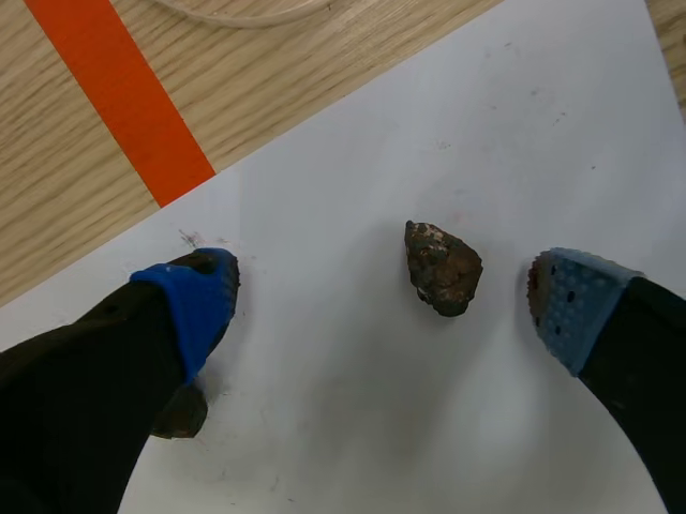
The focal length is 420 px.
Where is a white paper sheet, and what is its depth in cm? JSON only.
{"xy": [513, 129], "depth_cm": 11.3}
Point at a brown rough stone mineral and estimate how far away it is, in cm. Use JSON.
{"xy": [442, 268], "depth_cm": 10.4}
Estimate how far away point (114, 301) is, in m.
0.083
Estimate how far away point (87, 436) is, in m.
0.069
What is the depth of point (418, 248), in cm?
10.5
